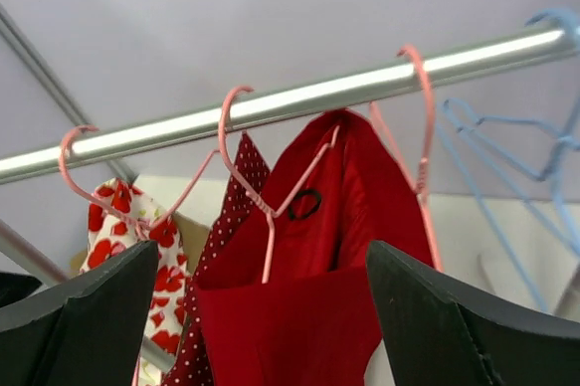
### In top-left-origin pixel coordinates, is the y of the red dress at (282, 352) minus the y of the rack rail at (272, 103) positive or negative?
positive

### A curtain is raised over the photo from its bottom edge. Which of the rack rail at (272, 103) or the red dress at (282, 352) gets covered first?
the red dress

